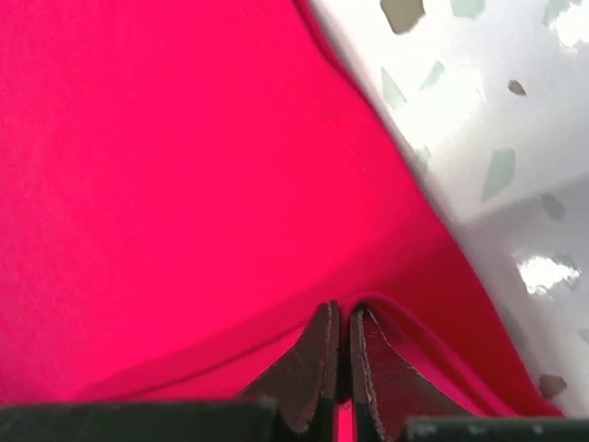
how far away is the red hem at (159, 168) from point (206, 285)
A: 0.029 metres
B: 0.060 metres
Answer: B
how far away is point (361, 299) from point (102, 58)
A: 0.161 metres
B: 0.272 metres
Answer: A
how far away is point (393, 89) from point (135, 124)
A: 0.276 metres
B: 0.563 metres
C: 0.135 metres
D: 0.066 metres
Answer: C
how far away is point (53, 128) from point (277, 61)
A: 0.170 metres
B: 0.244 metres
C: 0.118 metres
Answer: A
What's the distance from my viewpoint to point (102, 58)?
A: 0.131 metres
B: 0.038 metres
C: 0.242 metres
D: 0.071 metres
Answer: C
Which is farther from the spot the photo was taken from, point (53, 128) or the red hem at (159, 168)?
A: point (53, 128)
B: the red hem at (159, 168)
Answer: A
